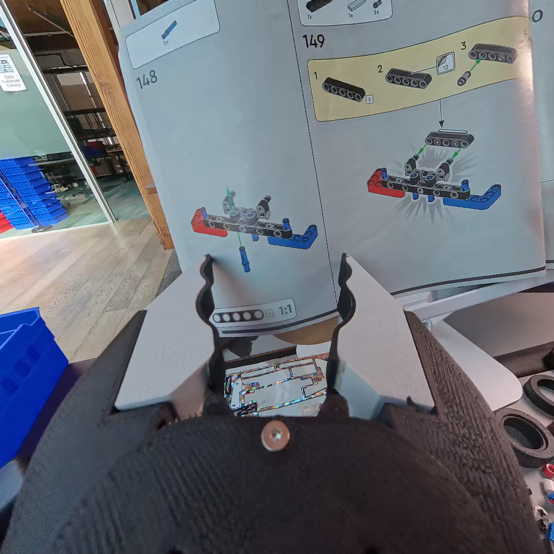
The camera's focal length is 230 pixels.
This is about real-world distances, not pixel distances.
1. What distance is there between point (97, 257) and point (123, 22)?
Around 2.40 metres.
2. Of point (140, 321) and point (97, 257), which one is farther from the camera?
Point (97, 257).
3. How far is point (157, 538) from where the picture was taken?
Around 0.04 metres.
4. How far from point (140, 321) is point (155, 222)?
Around 2.38 metres.
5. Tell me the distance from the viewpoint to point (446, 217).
Around 0.15 metres.
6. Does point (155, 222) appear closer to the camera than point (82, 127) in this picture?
Yep.
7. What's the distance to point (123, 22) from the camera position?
Around 2.36 metres.
